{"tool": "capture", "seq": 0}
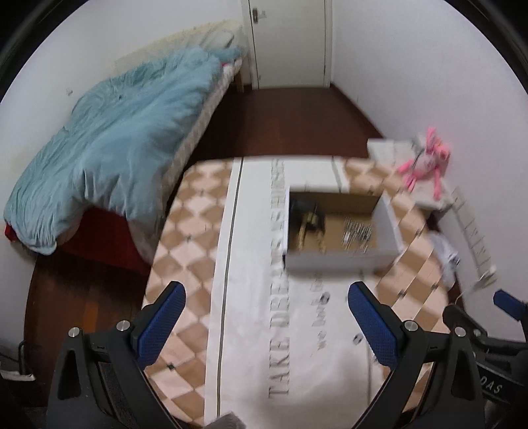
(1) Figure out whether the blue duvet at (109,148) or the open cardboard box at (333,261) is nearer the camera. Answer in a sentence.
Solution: When the open cardboard box at (333,261) and the blue duvet at (109,148) are compared by distance to the camera, the closer is the open cardboard box.
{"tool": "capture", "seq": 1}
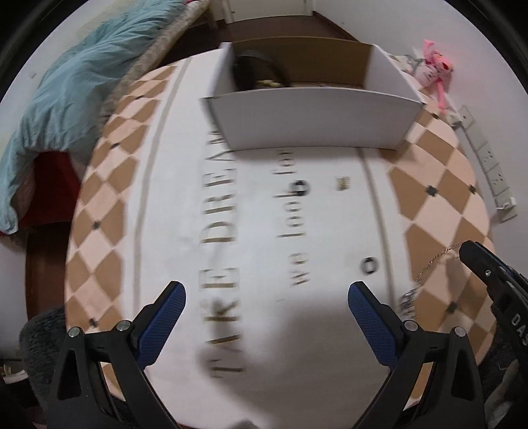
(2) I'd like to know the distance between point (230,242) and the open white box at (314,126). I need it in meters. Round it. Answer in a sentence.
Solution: The distance separating point (230,242) and the open white box at (314,126) is roughly 0.12 m.
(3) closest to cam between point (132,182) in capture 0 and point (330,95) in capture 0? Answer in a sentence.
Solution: Comparing how far point (132,182) in capture 0 and point (330,95) in capture 0 are from the camera, the nearer is point (132,182) in capture 0.
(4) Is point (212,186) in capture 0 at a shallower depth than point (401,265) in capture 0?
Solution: no
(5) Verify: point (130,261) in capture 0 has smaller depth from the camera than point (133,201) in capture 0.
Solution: no
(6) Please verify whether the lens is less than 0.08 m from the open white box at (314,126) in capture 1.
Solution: no
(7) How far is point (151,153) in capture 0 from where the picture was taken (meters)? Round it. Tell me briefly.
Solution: The depth of point (151,153) in capture 0 is 0.40 m.
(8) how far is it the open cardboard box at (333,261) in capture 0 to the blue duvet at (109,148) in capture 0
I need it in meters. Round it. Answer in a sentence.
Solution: The 3D distance between the open cardboard box at (333,261) in capture 0 and the blue duvet at (109,148) in capture 0 comes to 0.52 m.
